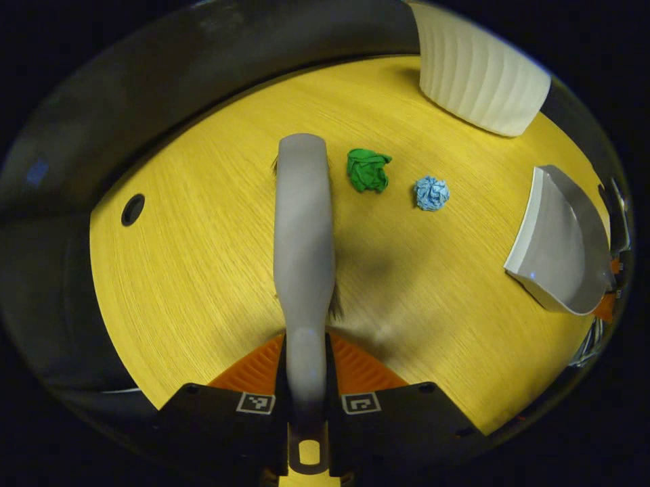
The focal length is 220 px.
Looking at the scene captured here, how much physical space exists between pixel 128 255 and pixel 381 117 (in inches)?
12.67

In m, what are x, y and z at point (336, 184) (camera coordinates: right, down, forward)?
(0.010, -0.055, 0.173)

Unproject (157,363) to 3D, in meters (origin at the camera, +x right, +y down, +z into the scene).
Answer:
(-0.156, 0.130, 0.127)

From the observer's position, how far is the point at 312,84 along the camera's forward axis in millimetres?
225

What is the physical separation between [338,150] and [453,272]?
0.504 feet

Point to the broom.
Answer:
(301, 229)

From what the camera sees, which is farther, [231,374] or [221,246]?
[221,246]

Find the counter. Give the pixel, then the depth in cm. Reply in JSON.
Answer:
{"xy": [200, 257], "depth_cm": 15.4}

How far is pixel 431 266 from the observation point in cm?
14.7

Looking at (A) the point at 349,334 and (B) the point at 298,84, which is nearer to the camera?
(A) the point at 349,334

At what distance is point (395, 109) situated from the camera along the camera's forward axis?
0.658ft

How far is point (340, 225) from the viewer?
0.534 ft

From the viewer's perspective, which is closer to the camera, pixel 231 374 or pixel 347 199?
pixel 231 374

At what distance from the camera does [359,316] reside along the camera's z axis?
5.64 inches

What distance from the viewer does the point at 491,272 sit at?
14.1cm

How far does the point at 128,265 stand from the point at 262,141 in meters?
0.204

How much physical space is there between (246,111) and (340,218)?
0.204 m

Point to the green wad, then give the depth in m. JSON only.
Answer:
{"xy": [368, 170], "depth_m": 0.163}

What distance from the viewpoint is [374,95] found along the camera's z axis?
21.0 cm

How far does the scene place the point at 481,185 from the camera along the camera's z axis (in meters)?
0.164
